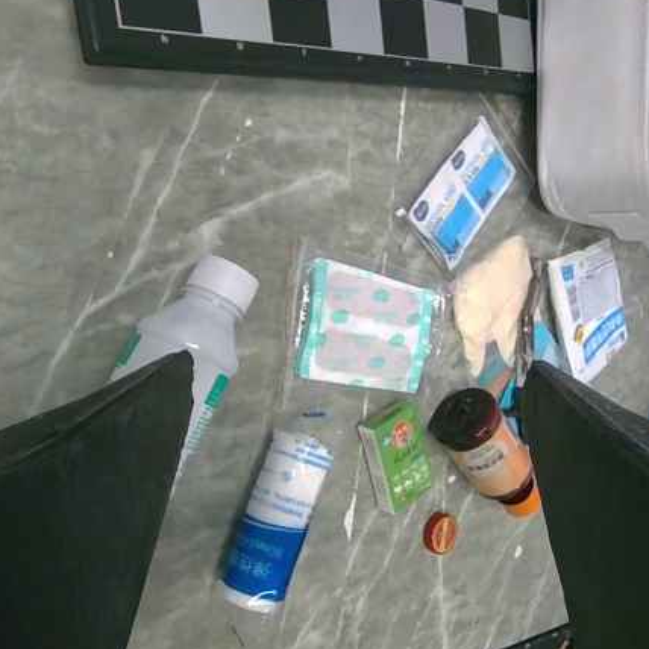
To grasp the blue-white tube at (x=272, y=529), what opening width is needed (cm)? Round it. 3 cm
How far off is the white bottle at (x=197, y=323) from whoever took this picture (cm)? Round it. 25 cm
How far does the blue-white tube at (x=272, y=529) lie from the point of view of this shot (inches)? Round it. 11 in
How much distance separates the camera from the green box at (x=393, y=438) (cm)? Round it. 35 cm
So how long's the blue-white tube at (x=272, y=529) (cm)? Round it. 8 cm
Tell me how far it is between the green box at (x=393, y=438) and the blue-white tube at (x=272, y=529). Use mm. 91 mm
